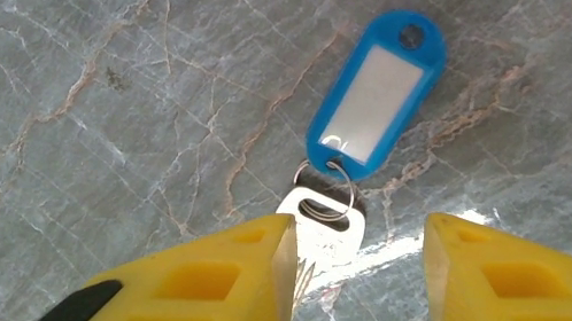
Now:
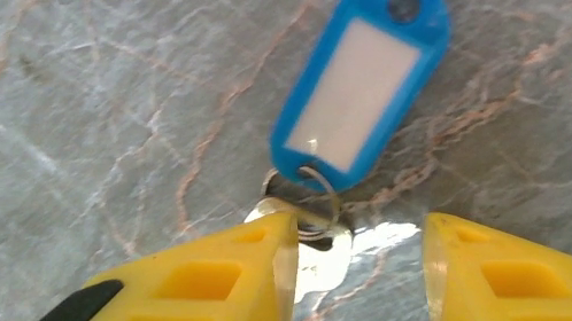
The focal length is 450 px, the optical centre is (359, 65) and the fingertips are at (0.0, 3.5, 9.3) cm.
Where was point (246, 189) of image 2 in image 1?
[283, 178]
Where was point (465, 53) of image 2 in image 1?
[457, 72]
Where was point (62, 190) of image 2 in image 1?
[130, 179]
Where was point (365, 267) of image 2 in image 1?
[376, 244]
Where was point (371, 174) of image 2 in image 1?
[383, 166]
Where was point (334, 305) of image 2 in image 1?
[350, 277]
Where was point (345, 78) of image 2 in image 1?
[365, 91]
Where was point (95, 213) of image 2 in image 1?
[156, 199]
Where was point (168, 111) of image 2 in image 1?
[223, 115]
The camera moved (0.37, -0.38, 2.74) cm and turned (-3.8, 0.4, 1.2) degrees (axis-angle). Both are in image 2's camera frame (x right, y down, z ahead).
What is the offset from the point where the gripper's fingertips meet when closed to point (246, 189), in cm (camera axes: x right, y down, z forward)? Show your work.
Match in image 1: (283, 178)
Lens distortion: small
Corrected for the turn = (283, 178) rotated by (3.8, -0.4, -1.2) degrees = (283, 148)
Disparity in y = 148 − 189 = -41 px
Pixels from centre = 148 − 65 = 83 px
Depth = (focal length × move down − pixels from centre × move ahead) / disparity = (450 × (-0.38) − 83 × 2.74) / (-41) = (-171 − 227.42) / (-41) = -398.42 / (-41) = 9.7 cm
Right of the camera = (x − centre x) × depth / focal length = (246 − 359) × 9.7 / 450 = -2.4 cm
Down from the camera = (y − centre y) × depth / focal length = (189 − 65) × 9.7 / 450 = 2.7 cm
From the fingertips = (right, down, depth) − fingertips = (-2.4, 2.7, 9.7) − (0.0, 3.5, 9.3) = (-2.4, -0.8, 0.4) cm
Between the fingers? maybe
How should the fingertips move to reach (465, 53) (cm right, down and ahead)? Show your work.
Match in image 1: (457, 72)
Lens distortion: small
Corrected for the turn = (457, 72) rotated by (3.8, -0.4, -1.2) degrees = (454, 40)
Disparity in y = 40 − 53 = -13 px
Pixels from centre = 40 − 65 = -25 px
Depth = (focal length × move down − pixels from centre × move ahead) / disparity = (450 × (-0.38) − (-25) × 2.74) / (-13) = (-171 − (-68.5)) / (-13) = -102.5 / (-13) = 7.9 cm
Right of the camera = (x − centre x) × depth / focal length = (465 − 359) × 7.9 / 450 = 1.9 cm
Down from the camera = (y − centre y) × depth / focal length = (53 − 65) × 7.9 / 450 = -0.2 cm
From the fingertips = (right, down, depth) − fingertips = (1.9, -0.2, 7.9) − (0.0, 3.5, 9.3) = (1.9, -3.7, -1.4) cm
Between the fingers? no
